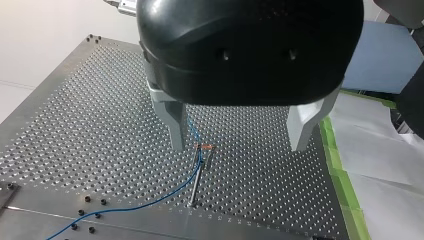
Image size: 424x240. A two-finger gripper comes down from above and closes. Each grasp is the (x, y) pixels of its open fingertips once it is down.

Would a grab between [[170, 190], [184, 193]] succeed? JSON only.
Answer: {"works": false, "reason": "misses"}

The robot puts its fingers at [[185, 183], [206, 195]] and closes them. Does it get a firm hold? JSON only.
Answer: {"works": true}

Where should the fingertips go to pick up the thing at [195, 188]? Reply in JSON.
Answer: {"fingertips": [[187, 188], [202, 191]]}

